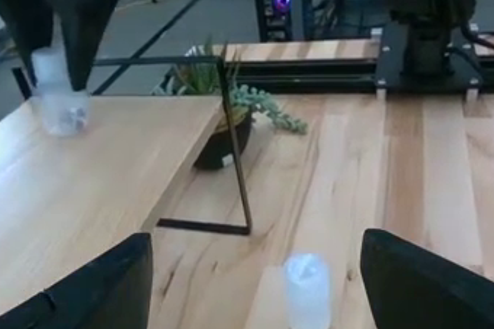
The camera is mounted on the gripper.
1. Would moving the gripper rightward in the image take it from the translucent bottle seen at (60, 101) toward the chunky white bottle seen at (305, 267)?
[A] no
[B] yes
B
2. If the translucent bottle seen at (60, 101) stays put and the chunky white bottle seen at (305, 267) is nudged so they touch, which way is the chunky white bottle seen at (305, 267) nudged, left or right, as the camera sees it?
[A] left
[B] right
A
